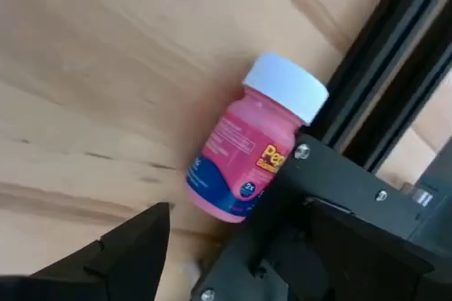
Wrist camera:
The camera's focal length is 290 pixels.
Looking down the gripper's axis, the fingertips are behind the pink-labelled bottle @ 248,147 by 3.1 cm.
Measured sideways from the fingers, the position of the pink-labelled bottle @ 248,147 is 0.4 cm right.
Centering the claw on the white cap @ 278,77 means moving it 1.6 cm right and 4.6 cm up.
